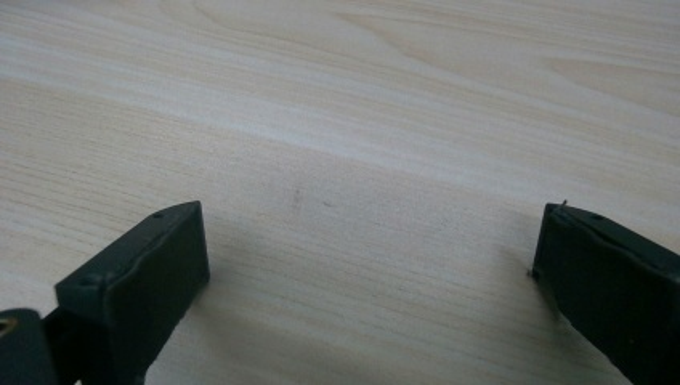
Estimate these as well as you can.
deeper of pixel 252,249 and pixel 563,63:
Pixel 563,63.
depth of pixel 517,190:
0.112 m.
pixel 141,167 camera distance:
0.116 m.
farther from viewpoint pixel 480,198 vs pixel 416,45:
Pixel 416,45.
estimated depth of pixel 530,23:
0.149 m.
straight-line distance pixel 252,249 to pixel 416,45:
0.104 m.
